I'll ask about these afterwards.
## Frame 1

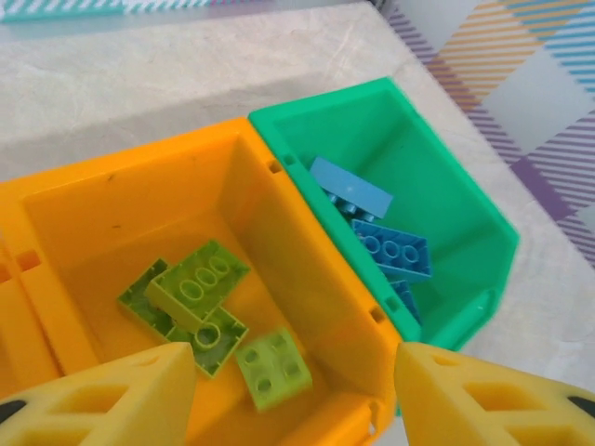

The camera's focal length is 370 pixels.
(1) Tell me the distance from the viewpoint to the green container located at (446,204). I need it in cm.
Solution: The depth is 25.2 cm.
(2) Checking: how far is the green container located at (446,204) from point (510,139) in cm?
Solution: It's about 28.2 cm.
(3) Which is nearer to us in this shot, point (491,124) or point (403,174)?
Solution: Point (403,174), by the look of it.
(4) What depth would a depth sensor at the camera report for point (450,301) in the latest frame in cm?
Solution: 26.0 cm.
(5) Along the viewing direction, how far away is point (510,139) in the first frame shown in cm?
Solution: Depth: 45.7 cm.
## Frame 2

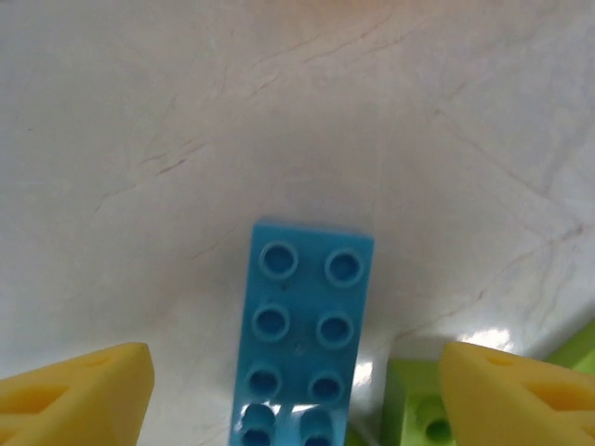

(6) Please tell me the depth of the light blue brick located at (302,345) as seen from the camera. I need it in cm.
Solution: It's roughly 9.5 cm from the lens.
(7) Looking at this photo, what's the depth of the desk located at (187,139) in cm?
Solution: Somewhere near 10.8 cm.
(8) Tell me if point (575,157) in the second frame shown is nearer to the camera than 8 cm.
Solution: No
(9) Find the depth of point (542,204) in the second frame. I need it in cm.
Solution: Depth: 11.1 cm.
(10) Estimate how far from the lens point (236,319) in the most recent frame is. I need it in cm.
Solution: Roughly 11.4 cm.
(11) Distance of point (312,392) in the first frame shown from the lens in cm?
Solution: 21.7 cm or so.
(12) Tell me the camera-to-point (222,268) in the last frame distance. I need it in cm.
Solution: Depth: 11.3 cm.
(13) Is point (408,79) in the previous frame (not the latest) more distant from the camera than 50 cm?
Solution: No
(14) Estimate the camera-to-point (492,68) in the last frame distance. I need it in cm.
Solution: It's about 10.6 cm away.
